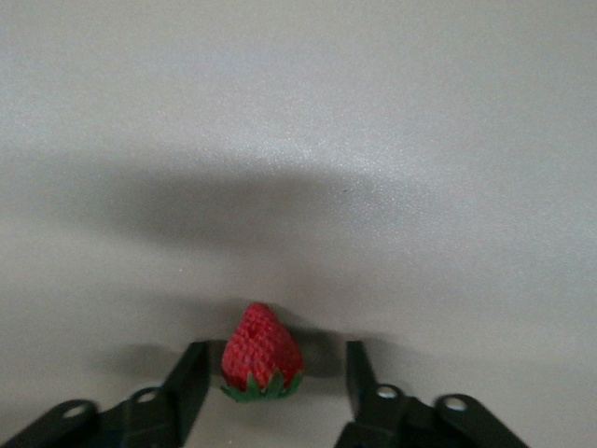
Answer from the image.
the strawberry located at (262, 353) grip opening (cm)	3.0
the strawberry located at (262, 353) distance from lens (cm)	13.1
